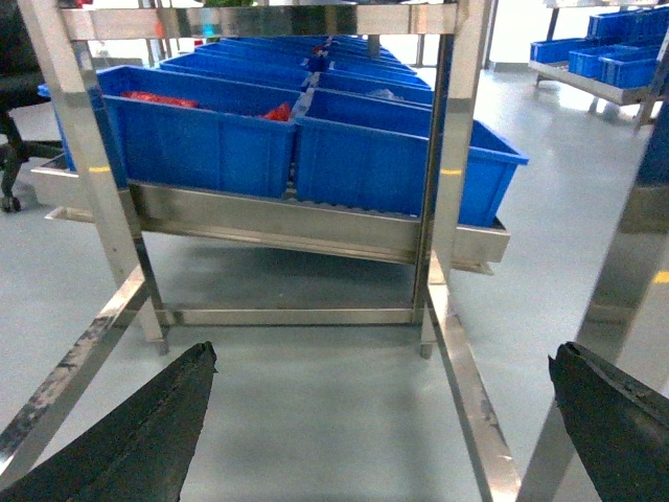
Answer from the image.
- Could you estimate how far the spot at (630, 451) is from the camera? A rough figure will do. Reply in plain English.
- The spot at (630, 451) lies at roughly 7 centimeters from the camera.
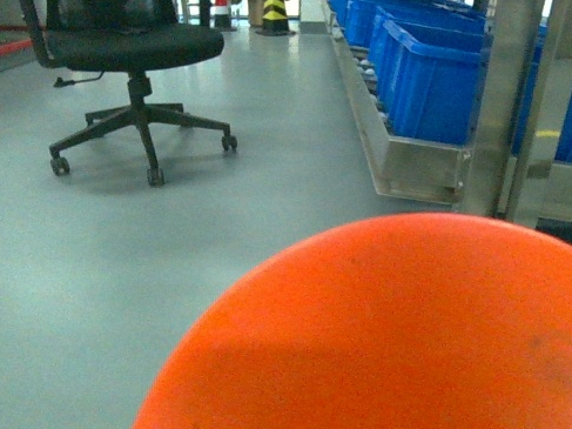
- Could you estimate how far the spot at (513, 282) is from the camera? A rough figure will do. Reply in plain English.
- The spot at (513, 282) lies at roughly 7 centimeters from the camera.
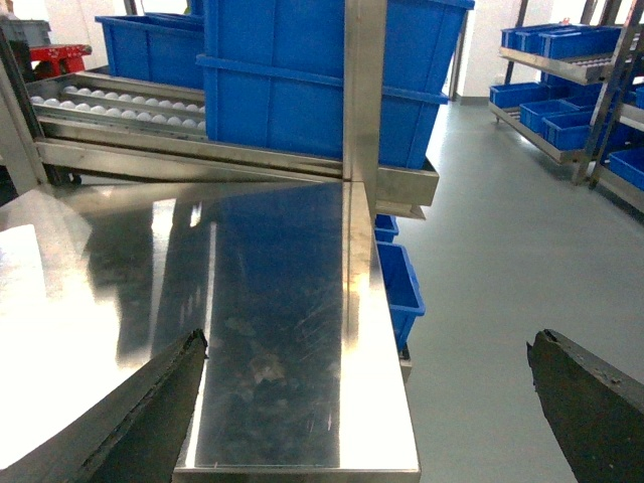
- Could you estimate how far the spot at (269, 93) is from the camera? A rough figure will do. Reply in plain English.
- The spot at (269, 93) lies at roughly 78 centimeters from the camera.
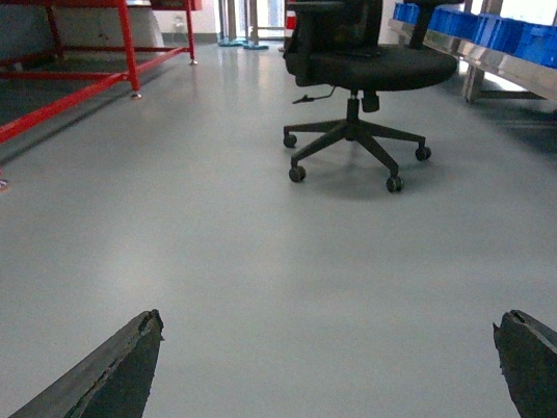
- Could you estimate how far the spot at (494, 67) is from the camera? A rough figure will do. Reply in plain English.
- The spot at (494, 67) lies at roughly 198 centimeters from the camera.
